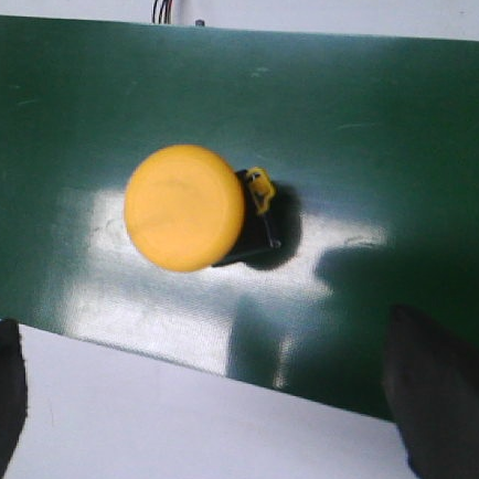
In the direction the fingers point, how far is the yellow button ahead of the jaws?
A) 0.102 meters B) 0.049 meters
B
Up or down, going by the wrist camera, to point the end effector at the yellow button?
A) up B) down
A
